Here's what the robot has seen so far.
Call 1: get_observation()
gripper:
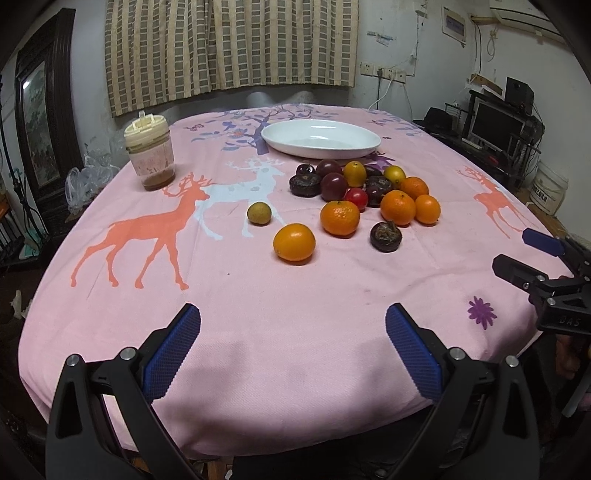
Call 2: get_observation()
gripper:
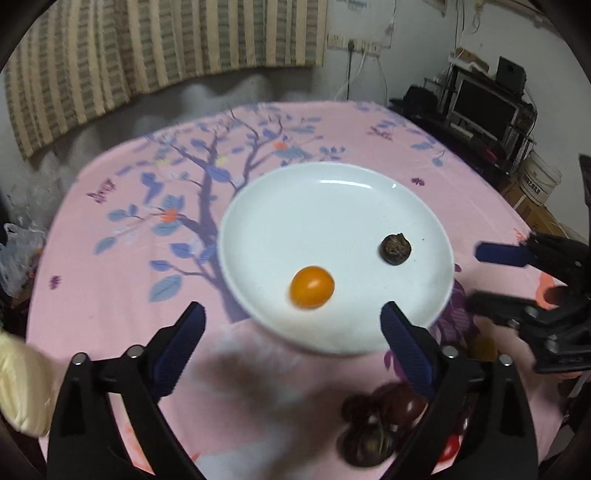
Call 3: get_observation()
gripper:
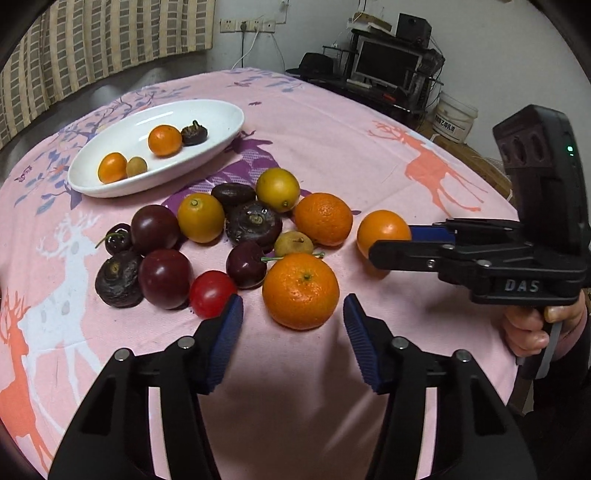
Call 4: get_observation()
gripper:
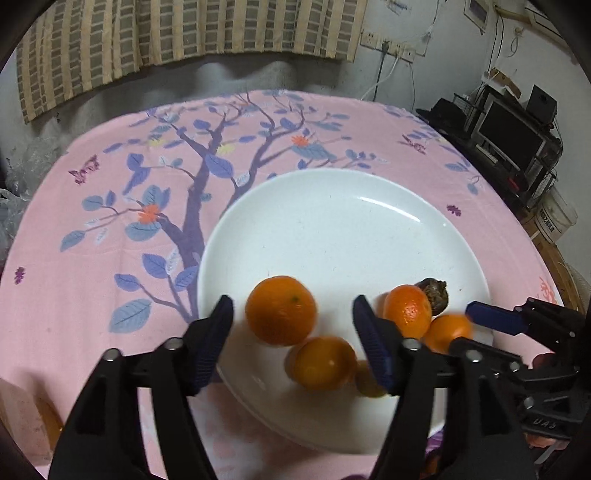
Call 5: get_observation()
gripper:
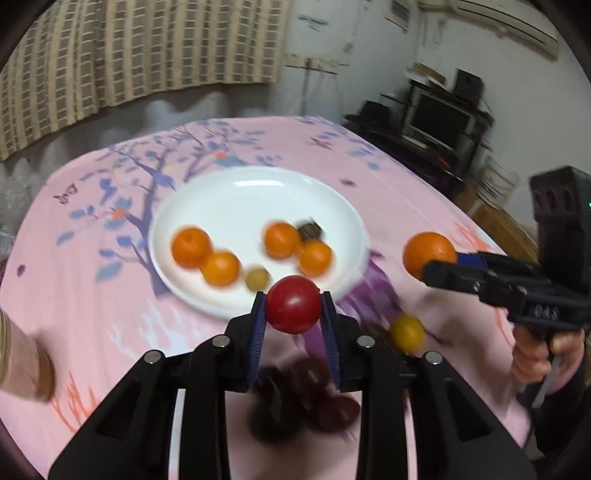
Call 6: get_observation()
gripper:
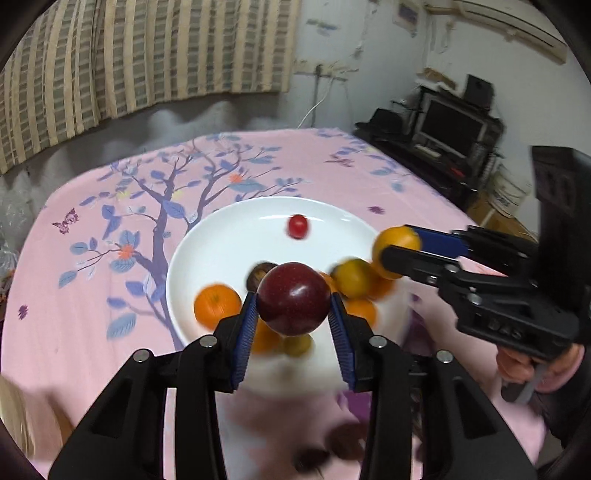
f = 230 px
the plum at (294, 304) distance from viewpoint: 10.9 centimeters
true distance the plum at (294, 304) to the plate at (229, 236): 19.3 centimeters
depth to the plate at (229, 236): 28.0 centimeters
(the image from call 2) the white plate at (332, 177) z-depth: 31.0 centimeters
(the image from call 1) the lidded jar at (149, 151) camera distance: 28.9 centimeters
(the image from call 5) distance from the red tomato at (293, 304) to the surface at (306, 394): 9.2 centimeters
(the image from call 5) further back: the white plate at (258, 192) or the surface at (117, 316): the white plate at (258, 192)
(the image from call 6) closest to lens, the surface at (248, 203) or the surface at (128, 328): the surface at (128, 328)
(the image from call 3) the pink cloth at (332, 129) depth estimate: 32.3 centimeters
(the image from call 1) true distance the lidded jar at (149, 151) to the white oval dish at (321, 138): 37.5 centimeters
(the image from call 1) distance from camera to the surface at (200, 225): 25.8 centimeters
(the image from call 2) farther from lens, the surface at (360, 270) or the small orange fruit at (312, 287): the surface at (360, 270)
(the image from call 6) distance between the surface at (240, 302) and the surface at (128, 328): 13.3 centimeters
